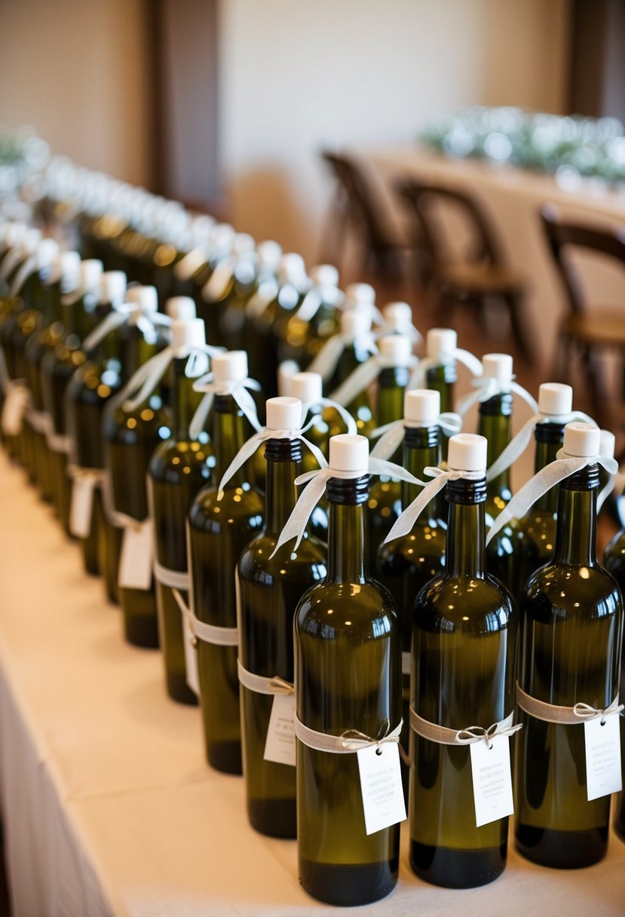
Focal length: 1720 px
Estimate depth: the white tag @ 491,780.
121.8 cm
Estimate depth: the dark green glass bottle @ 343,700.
119.6 cm
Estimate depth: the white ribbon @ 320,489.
118.9 cm
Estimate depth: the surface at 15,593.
181.4 cm
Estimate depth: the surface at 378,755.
120.5 cm
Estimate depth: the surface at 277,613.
127.4 cm
